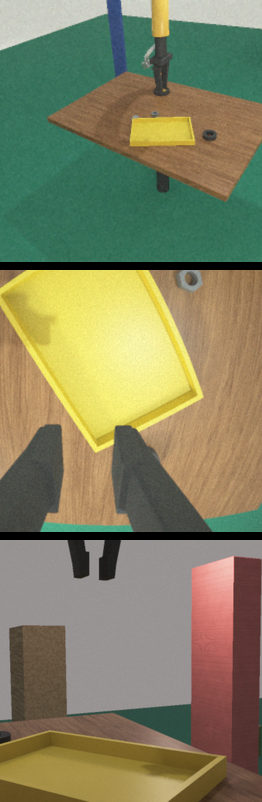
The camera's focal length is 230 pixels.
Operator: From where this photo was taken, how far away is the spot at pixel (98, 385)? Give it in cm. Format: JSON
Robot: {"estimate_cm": 32}
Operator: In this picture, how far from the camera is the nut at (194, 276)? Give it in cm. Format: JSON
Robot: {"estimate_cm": 28}
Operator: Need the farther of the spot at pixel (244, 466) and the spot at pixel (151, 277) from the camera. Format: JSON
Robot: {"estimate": "spot at pixel (244, 466)"}
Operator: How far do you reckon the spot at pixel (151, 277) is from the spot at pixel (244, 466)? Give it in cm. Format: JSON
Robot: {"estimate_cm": 42}
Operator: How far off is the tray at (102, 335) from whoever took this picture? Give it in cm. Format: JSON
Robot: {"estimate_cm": 30}
